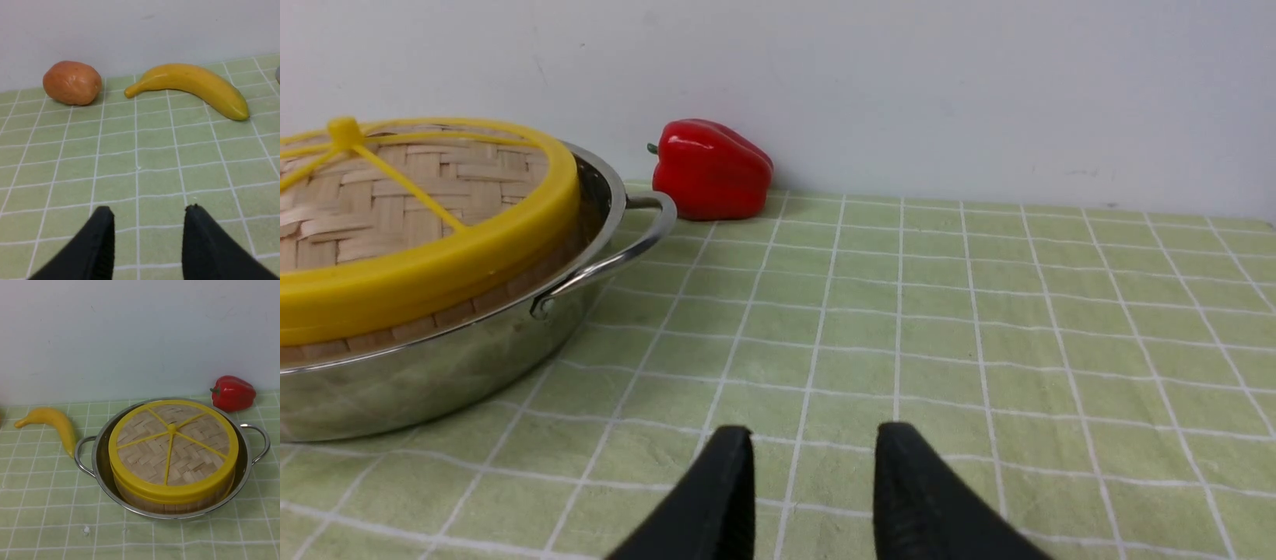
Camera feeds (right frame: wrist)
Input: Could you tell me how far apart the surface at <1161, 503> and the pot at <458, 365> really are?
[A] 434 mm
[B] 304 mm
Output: B
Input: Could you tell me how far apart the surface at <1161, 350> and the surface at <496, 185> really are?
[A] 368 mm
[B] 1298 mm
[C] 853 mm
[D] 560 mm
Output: A
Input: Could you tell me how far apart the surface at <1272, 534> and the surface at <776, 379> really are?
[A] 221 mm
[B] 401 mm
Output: A
